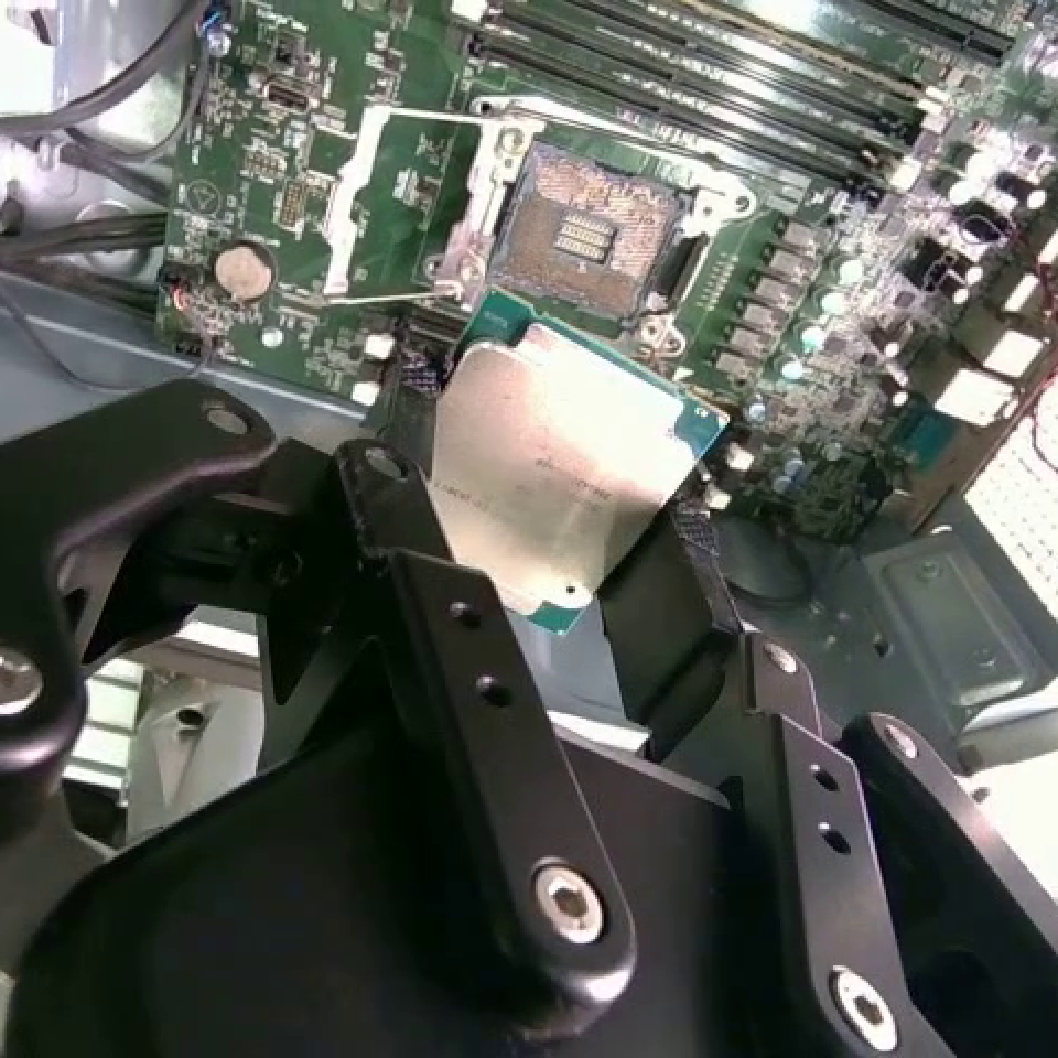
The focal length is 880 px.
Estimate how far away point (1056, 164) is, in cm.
29.0
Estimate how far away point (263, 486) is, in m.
0.108
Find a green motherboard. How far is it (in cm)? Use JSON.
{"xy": [728, 188], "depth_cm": 29.7}
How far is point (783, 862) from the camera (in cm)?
7.9
